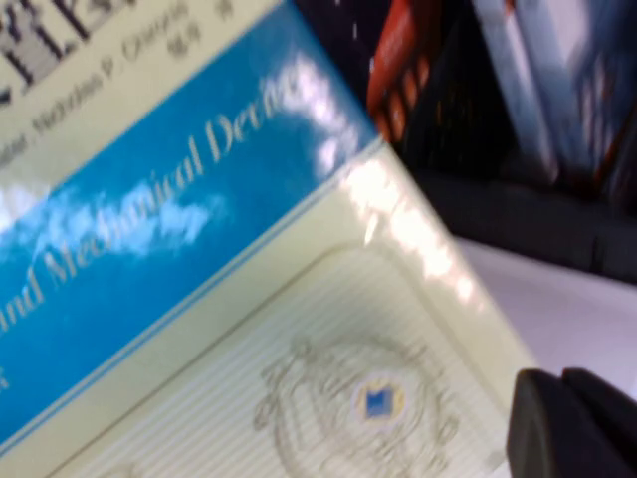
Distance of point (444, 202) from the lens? 27.2 cm
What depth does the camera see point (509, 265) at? 28.0 cm
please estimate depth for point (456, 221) 28.3 cm
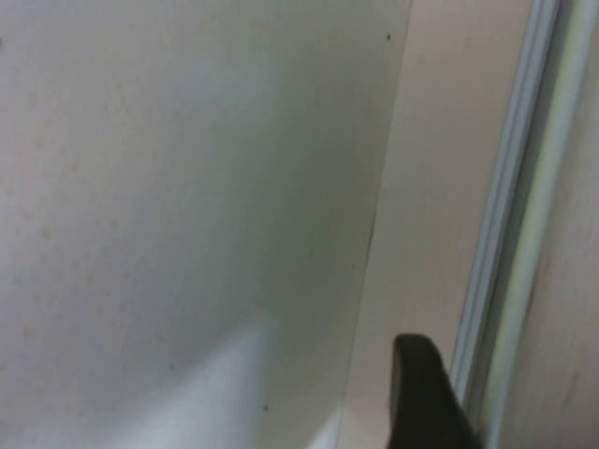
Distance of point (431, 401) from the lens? 8.3 cm
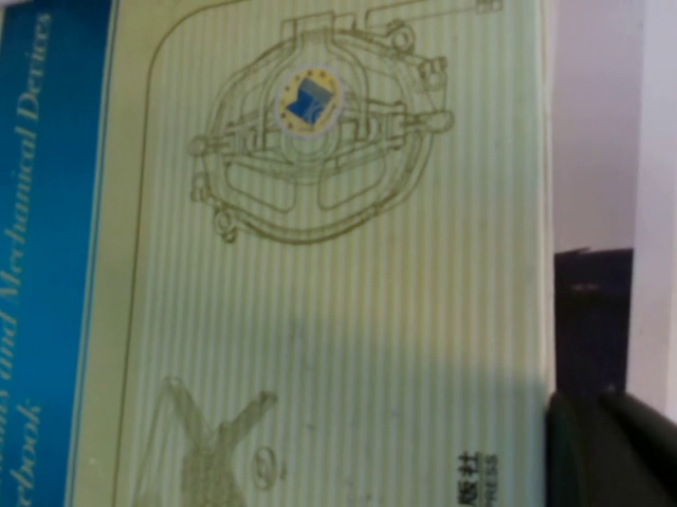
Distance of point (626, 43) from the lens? 15.0 cm
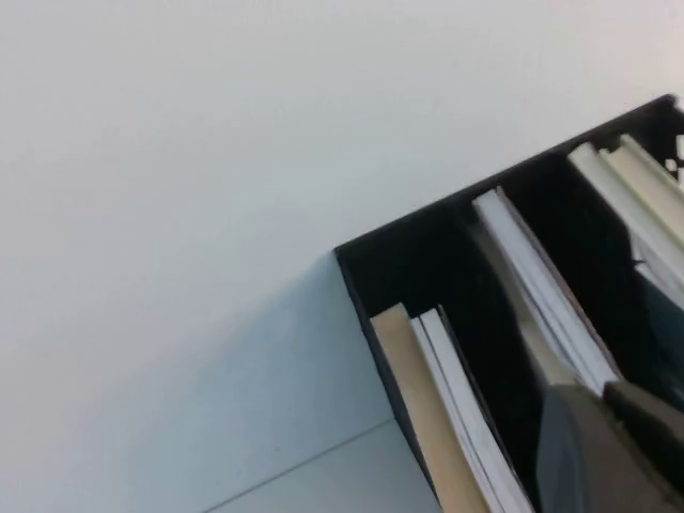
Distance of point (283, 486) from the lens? 66.3 cm
